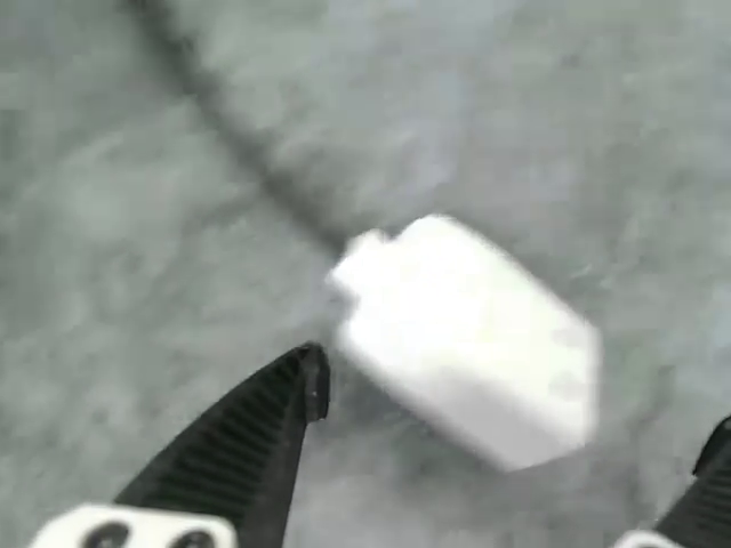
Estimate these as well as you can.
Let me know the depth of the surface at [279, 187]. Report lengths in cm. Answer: 11.0
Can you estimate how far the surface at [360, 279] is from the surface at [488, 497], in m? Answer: 0.073
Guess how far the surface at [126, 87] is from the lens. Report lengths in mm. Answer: 102
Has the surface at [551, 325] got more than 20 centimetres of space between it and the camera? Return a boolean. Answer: False
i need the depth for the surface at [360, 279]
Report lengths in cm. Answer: 10.6
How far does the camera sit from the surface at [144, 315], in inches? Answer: 4.5
